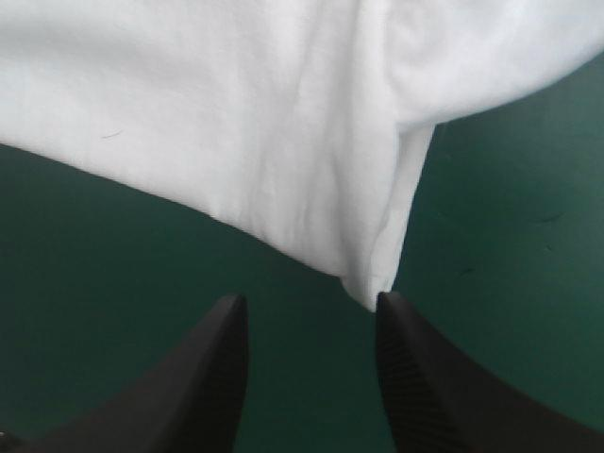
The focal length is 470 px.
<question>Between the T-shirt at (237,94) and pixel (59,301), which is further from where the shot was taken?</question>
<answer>Pixel (59,301)</answer>
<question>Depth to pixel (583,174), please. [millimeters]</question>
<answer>147 millimeters</answer>
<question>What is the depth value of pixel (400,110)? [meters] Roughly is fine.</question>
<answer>0.14 meters</answer>
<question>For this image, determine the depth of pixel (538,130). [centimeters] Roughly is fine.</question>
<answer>15 centimeters</answer>
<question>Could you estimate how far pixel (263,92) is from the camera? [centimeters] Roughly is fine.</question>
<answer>16 centimeters</answer>
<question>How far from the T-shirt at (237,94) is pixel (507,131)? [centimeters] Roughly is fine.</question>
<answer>9 centimeters</answer>
